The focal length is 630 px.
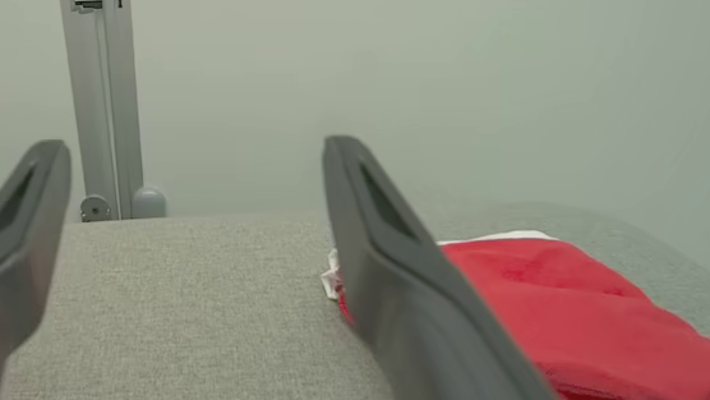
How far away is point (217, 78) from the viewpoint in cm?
70.4

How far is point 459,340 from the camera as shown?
0.08 meters

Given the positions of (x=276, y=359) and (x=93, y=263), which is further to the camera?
(x=93, y=263)

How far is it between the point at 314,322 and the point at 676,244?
2.367 feet

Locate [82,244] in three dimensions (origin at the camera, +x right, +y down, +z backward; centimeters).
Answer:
(-18.7, 3.5, -42.1)

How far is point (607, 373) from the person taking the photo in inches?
11.45

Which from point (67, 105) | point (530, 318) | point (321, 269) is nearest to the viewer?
point (530, 318)

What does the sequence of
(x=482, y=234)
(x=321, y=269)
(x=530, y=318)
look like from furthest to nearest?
(x=482, y=234) > (x=321, y=269) > (x=530, y=318)

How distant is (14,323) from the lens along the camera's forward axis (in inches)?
3.05

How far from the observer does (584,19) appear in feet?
2.54

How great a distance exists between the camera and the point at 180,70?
0.69 m

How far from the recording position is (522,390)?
0.07 metres

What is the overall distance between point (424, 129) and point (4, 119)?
49.8 cm

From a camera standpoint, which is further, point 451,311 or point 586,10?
point 586,10

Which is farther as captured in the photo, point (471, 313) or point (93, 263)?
point (93, 263)

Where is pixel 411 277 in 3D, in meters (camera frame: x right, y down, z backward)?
(0.007, 0.009, -0.085)

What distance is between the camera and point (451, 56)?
2.487ft

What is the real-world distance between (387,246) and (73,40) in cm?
65.2

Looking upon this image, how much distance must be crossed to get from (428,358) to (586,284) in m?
0.34

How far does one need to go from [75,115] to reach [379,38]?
0.36 meters

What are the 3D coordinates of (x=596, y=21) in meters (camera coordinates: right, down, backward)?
(0.266, -0.203, -0.780)

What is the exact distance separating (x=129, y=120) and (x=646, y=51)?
599mm

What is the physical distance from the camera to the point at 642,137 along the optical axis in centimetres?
86.6
